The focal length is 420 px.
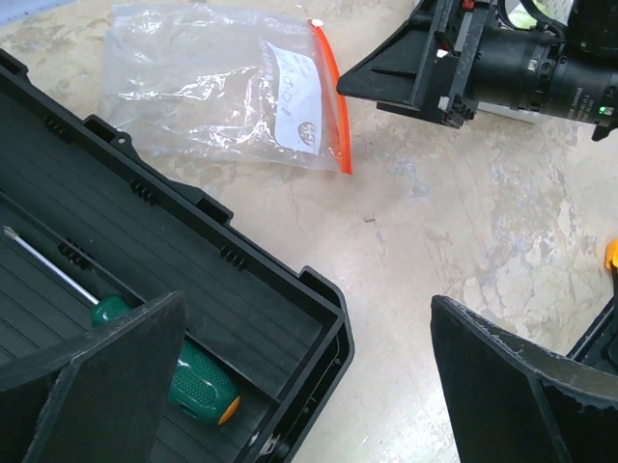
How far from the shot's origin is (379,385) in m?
0.41

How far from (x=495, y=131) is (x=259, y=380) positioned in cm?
47.8

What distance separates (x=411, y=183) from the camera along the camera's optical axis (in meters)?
0.50

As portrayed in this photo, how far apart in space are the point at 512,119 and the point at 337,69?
25.2 centimetres

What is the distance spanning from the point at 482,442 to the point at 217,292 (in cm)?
18.0

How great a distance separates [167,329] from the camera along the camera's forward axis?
13.2cm

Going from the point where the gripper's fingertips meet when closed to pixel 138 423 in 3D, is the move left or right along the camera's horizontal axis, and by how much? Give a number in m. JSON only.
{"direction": "left", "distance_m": 0.046}

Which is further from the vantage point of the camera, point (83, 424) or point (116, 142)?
point (116, 142)

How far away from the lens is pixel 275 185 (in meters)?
0.47

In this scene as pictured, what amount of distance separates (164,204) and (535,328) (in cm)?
41.1

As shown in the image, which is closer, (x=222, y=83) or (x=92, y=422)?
(x=92, y=422)

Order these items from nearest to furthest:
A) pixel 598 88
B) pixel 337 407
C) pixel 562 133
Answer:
1. pixel 598 88
2. pixel 337 407
3. pixel 562 133

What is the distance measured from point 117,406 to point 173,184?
25.8cm

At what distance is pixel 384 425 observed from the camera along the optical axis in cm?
39.3

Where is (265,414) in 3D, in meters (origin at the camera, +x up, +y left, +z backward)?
(-0.094, 0.022, -0.214)

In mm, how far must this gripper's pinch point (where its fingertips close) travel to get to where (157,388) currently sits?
55

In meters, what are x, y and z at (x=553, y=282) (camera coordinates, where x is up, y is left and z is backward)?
(-0.060, -0.290, -0.477)

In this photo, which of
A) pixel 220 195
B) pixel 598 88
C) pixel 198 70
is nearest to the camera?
pixel 598 88

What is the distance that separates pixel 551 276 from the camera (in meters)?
0.48

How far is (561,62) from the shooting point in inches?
10.98

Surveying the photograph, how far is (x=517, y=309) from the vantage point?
1.499 ft

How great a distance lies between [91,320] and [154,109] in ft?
1.11

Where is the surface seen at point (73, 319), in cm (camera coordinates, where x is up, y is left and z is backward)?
(-4.7, 12.4, -22.5)

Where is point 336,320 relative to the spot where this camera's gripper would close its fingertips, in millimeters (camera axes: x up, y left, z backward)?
(-24, -16, -79)

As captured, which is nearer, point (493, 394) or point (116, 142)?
point (493, 394)

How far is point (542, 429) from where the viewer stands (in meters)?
0.07

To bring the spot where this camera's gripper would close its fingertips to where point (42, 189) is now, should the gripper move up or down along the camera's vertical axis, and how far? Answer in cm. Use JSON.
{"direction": "up", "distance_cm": 5.0}
